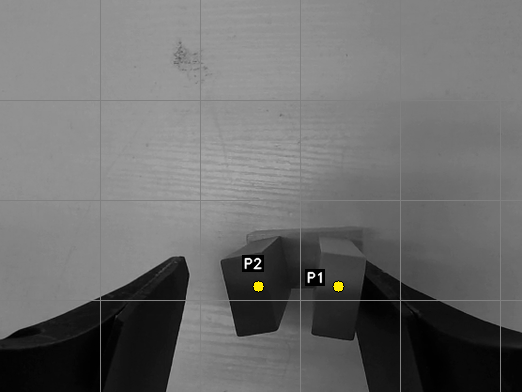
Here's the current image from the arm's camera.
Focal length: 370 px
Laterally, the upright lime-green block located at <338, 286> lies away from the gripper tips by 0.02 m right.
